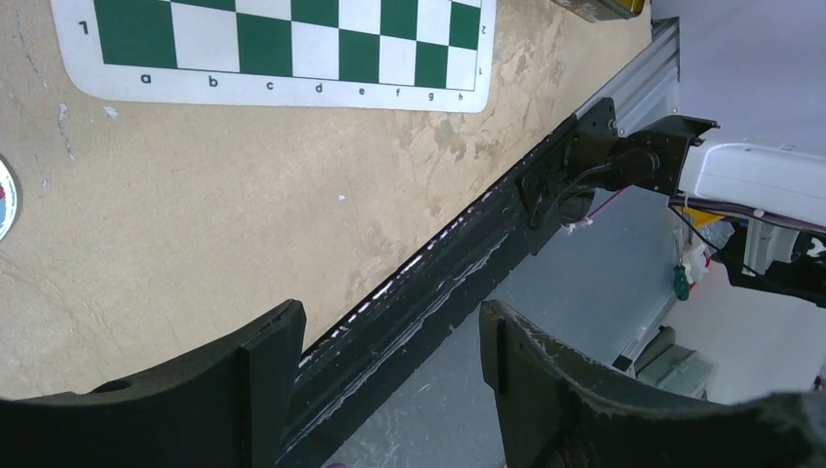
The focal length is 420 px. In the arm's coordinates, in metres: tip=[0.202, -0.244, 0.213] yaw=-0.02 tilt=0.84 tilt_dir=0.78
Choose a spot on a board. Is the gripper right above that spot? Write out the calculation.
Board: at (386, 54)
Going straight down, the gripper lands at: (234, 213)
Gap right in the picture ~ 0.128 m
Gap up in the picture ~ 0.119 m
Picture right, in the arm's axes = (cos(yaw), sin(yaw)) = (cos(-0.02), sin(-0.02)) = (1.000, -0.020)
Picture up, in the arm's axes = (-sin(yaw), cos(yaw)) = (0.020, 1.000)
Move = gap right * picture right + gap up * picture up = 0.128 * (1.000, -0.020) + 0.119 * (0.020, 1.000) = (0.130, 0.116) m
New position = tip + move = (0.202, -0.244) + (0.130, 0.116) = (0.332, -0.128) m
Distance to move = sqrt(0.130**2 + 0.116**2) = 0.174 m
Lined up (within 0.02 m)? 0.174 >= 0.02, so no
